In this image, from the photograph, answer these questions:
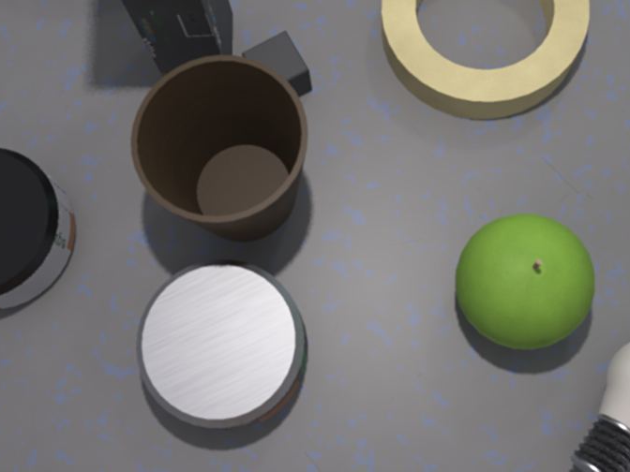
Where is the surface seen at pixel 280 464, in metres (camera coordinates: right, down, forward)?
(-0.018, 0.118, 0.442)

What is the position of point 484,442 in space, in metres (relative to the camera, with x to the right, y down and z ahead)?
(0.086, 0.105, 0.438)

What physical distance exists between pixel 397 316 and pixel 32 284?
7.66 inches

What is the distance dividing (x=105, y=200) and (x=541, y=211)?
243 mm

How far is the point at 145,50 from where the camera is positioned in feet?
1.672

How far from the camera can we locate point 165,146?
0.436m

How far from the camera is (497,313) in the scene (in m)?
0.403

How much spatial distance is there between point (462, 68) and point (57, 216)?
23.1 centimetres

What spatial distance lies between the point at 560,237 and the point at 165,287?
0.642 ft

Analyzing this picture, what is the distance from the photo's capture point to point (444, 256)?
46.5cm

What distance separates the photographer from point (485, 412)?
0.442m

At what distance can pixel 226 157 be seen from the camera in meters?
0.484

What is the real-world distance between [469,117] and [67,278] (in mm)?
242

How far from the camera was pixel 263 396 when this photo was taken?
1.368ft

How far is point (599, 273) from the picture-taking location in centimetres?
45.7

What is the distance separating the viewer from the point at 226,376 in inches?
16.57

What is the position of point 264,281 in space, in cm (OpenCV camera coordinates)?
(-2.5, 2.3, 43.2)
